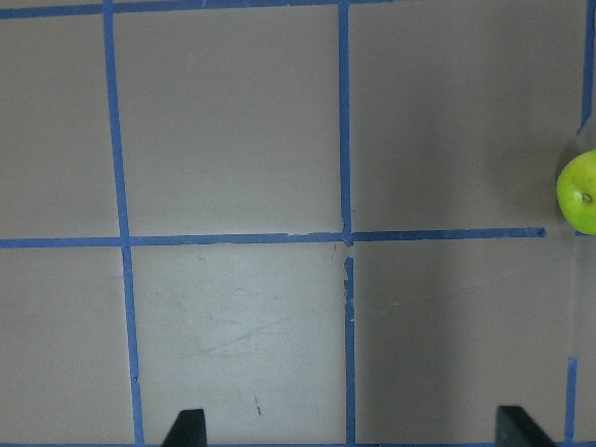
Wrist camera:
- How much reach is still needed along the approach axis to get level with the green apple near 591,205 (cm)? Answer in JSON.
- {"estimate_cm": 28.6}
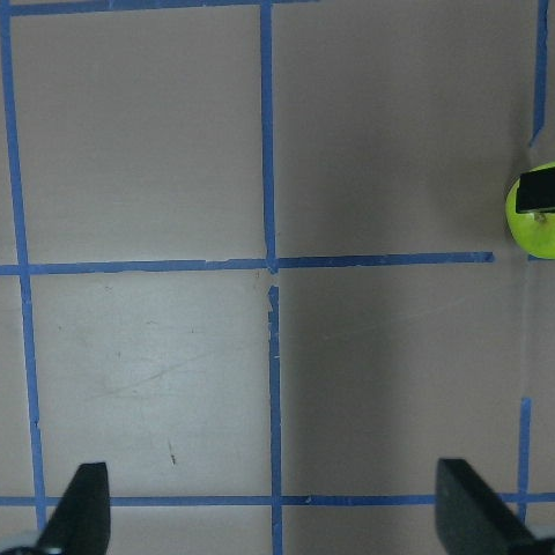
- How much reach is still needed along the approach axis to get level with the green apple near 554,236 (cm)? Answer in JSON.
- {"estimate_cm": 28.6}
